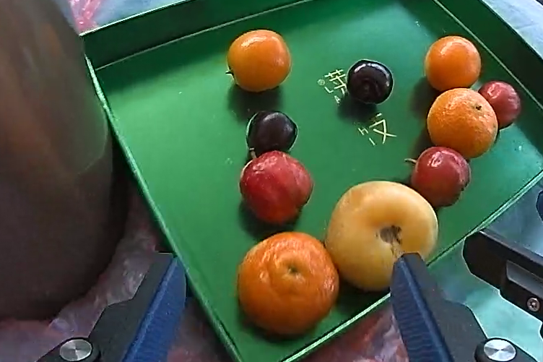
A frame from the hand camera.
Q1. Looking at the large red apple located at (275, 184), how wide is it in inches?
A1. 1.3

